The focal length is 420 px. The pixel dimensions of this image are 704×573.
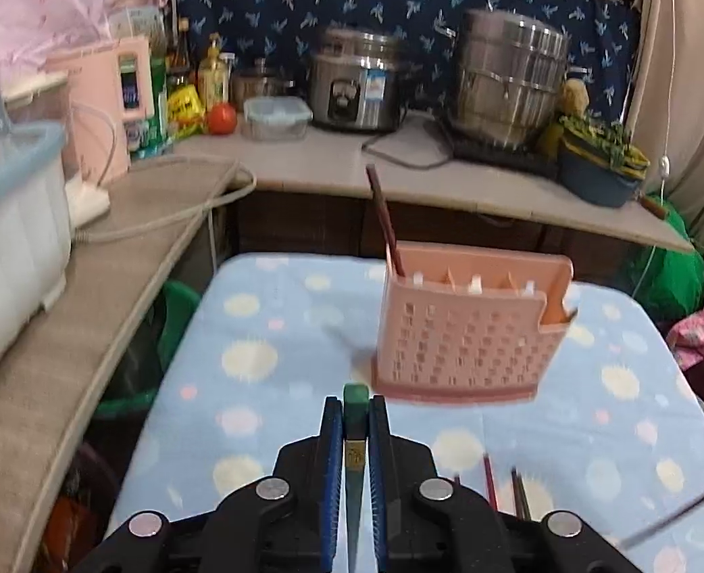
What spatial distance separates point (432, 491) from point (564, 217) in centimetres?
83.4

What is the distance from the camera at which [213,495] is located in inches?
12.30

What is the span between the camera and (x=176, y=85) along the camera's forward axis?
0.91 metres

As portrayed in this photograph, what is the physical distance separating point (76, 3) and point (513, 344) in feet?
3.25

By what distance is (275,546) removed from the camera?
0.06 metres

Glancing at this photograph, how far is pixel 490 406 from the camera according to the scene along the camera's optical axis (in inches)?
16.25

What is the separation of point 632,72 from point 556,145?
1.598 feet

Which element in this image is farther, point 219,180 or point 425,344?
point 219,180

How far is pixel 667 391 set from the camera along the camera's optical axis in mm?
434

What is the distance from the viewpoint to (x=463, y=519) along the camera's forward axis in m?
0.06

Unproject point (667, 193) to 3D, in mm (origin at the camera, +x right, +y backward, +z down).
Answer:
(1168, -1185, -356)

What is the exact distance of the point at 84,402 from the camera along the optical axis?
295mm

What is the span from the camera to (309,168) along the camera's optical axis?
2.598 ft

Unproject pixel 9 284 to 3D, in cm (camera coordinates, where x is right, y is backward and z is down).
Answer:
(-30.8, -28.0, -0.5)

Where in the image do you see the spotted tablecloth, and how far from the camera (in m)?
[246, 362], 0.442 m

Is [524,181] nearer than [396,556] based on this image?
No

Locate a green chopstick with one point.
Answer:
(355, 402)

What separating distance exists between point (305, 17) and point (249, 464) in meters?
1.20

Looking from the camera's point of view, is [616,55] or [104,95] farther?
[616,55]
